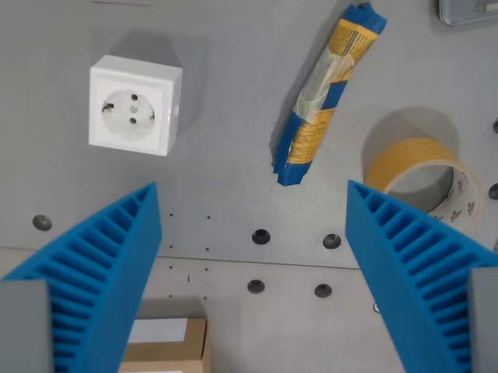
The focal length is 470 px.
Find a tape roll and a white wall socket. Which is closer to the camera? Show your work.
Tape roll: pixel (410, 155), depth ≈ 39.6 cm
White wall socket: pixel (134, 92), depth ≈ 35.5 cm
Depths: 35.5 < 39.6
Closer to the camera: white wall socket
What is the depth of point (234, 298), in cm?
49.8
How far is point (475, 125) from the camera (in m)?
0.42
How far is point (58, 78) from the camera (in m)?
0.40
